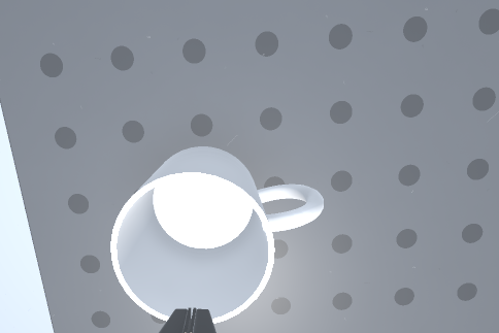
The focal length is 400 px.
Does the hand's line of travel pass the spot at <279, 310> at a distance of 5 centimeters or less? True or false? false
Is the gap between the fingertips and the mug smaller than 40 centimeters? True or false? true
Is the spot at <96, 47> on the gripper's right or left side? For the spot at <96, 47>, it's left.
In the gripper's frame of reference, is the spot at <96, 47> up or down from the jaws' axis, and how much, in centimeters? Shift 11.8 centimeters up to line up.
